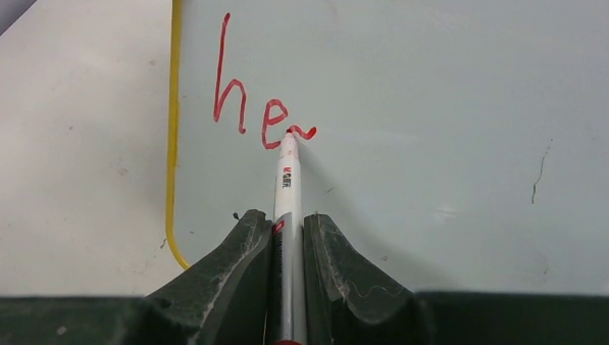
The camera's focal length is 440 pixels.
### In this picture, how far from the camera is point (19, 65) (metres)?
0.467 m.

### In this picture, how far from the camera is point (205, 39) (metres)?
0.228 m.

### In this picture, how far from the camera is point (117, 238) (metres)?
0.342 m.

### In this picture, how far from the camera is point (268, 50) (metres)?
0.208 m.

